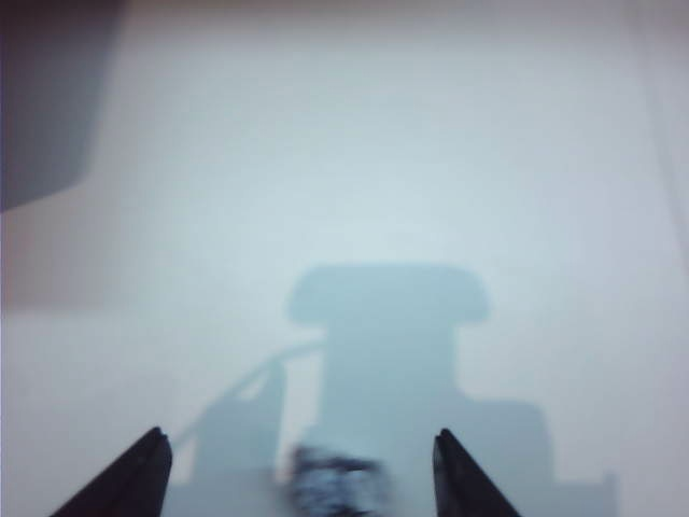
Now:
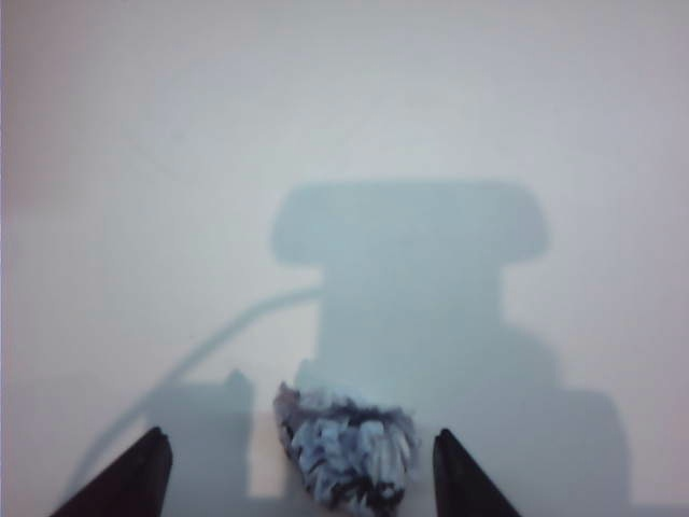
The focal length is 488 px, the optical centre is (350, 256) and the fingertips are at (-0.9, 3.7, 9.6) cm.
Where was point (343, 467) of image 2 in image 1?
[335, 503]
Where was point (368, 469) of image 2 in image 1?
[354, 502]
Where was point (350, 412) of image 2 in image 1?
[342, 463]
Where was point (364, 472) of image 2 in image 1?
[350, 505]
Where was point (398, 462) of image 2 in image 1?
[376, 497]
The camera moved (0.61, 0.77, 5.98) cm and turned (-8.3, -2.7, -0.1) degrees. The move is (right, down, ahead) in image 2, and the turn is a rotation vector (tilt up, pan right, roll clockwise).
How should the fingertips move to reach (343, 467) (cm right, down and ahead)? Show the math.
In image 1: (335, 503)
Lens distortion: small
Without the rotation = (335, 503) rotated by (8.3, 2.7, 0.1) degrees = (358, 420)
Disparity in y = 420 - 467 = -47 px
Pixels from centre = 420 - 256 = 164 px
Depth = (focal length * move down - pixels from centre * move ahead) / disparity = (488 * 0.77 - 164 * 5.98) / (-47) = (375.76 - 980.72) / (-47) = -604.96 / (-47) = 12.9 cm
Right of the camera = (x - centre x) * depth / focal length = (343 - 350) * 12.9 / 488 = -0.2 cm
Down from the camera = (y - centre y) * depth / focal length = (467 - 256) * 12.9 / 488 = 5.6 cm
From the fingertips = (right, down, depth) - fingertips = (-0.2, 5.6, 12.9) - (-0.9, 3.7, 9.6) = (0.7, 1.9, 3.3) cm
Would the fingertips close on that exact spot? no
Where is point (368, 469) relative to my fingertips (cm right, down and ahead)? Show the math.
In image 1: (354, 502)
Lens distortion: small
Without the rotation = (354, 502) rotated by (8.3, 2.7, 0.1) degrees = (376, 419)
Disparity in y = 419 - 469 = -50 px
Pixels from centre = 419 - 256 = 163 px
Depth = (focal length * move down - pixels from centre * move ahead) / disparity = (488 * 0.77 - 163 * 5.98) / (-50) = (375.76 - 974.74) / (-50) = -598.98 / (-50) = 12.0 cm
Right of the camera = (x - centre x) * depth / focal length = (368 - 350) * 12.0 / 488 = 0.4 cm
Down from the camera = (y - centre y) * depth / focal length = (469 - 256) * 12.0 / 488 = 5.2 cm
From the fingertips = (right, down, depth) - fingertips = (0.4, 5.2, 12.0) - (-0.9, 3.7, 9.6) = (1.3, 1.5, 2.4) cm
Would the fingertips close on that exact spot? no
